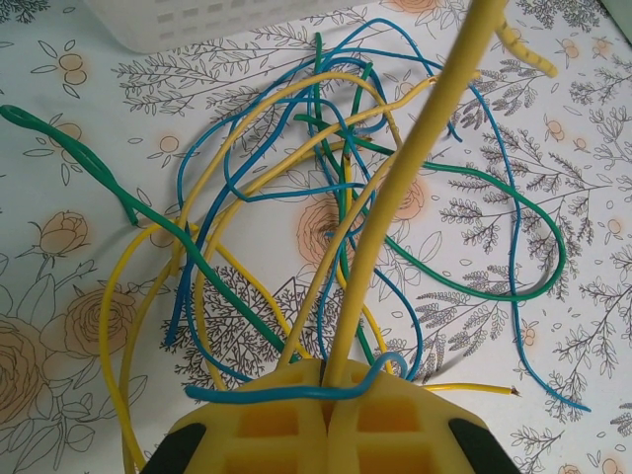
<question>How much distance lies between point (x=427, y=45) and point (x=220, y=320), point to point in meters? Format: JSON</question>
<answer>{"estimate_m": 0.195}</answer>
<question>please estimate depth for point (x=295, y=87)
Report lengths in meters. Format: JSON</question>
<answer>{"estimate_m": 0.186}</answer>
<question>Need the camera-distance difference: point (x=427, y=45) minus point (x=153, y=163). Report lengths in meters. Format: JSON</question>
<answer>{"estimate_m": 0.056}</answer>
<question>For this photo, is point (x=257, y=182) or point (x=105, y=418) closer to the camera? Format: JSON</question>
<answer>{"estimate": "point (x=105, y=418)"}</answer>
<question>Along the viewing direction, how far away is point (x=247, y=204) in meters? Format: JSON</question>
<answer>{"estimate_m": 0.178}</answer>
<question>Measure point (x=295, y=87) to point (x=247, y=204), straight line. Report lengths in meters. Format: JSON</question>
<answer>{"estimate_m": 0.062}</answer>
